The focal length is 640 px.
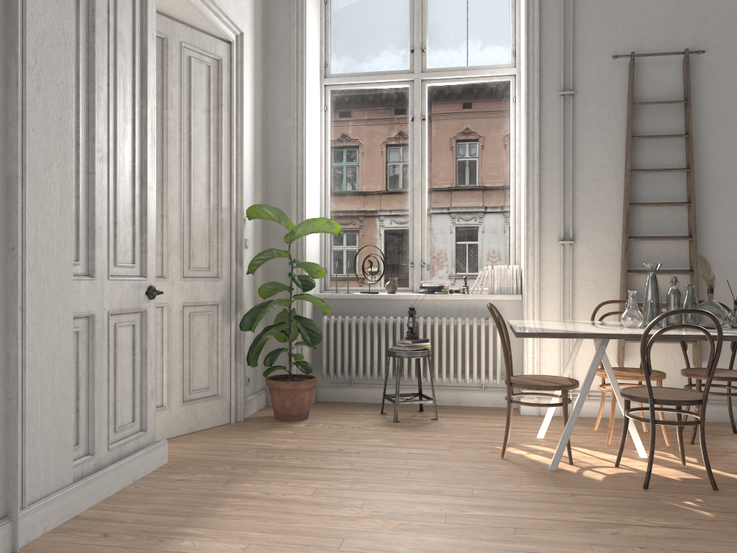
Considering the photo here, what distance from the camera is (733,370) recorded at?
14.3ft

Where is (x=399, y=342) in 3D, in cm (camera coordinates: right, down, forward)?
(24, 47, 495)

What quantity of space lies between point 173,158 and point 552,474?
3.08m

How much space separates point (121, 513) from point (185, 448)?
1115mm

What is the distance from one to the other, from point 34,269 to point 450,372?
11.2ft

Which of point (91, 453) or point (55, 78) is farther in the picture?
point (91, 453)

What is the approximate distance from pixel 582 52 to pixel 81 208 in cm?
388

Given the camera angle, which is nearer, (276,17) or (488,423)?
(488,423)

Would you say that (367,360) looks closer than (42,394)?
No

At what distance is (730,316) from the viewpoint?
375 centimetres

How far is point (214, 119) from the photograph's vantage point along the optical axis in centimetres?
461

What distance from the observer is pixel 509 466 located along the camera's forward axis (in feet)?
11.9

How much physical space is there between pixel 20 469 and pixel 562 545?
2183 millimetres

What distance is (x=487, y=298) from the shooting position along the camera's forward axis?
5298 millimetres

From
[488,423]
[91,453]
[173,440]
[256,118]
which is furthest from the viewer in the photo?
[256,118]

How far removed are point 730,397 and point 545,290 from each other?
1.46 metres

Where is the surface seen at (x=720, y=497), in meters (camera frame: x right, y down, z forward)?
(1.71, 1.05, 3.10)

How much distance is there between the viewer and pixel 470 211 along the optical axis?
221 inches

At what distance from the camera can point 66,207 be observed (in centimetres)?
284

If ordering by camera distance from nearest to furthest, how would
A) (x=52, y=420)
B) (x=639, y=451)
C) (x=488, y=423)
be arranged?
(x=52, y=420) → (x=639, y=451) → (x=488, y=423)

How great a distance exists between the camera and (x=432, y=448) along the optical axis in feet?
13.1

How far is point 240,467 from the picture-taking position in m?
3.60

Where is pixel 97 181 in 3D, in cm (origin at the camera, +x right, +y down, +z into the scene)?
(-131, -49, 310)
